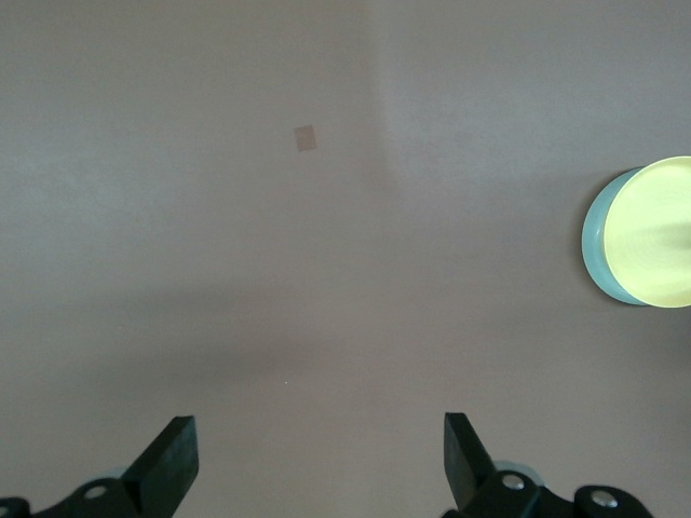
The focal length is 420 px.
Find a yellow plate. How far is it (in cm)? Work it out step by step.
Pixel: (646, 236)
Edges: (646, 167), (646, 302)
Span in pixels = 302 - 167 = 135 px
True span: about 17.0 cm
Distance from the camera = focal length * true span / span in pixels = 420 * 17.0 / 135 = 52.9 cm
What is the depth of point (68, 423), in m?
0.557
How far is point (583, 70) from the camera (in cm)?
51.3
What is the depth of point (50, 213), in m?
0.522
